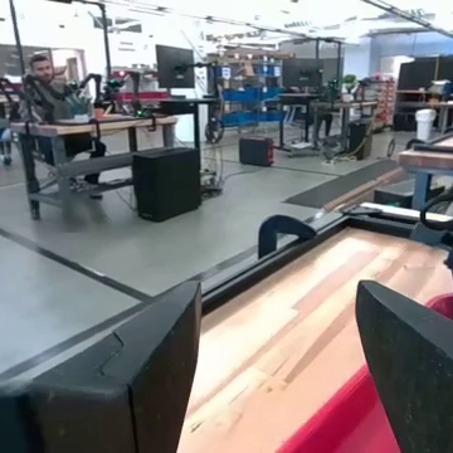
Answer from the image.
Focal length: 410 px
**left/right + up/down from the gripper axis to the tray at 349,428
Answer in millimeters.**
Right by 68 millimeters, down by 195 millimeters.

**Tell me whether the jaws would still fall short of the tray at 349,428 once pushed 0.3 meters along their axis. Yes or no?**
No.

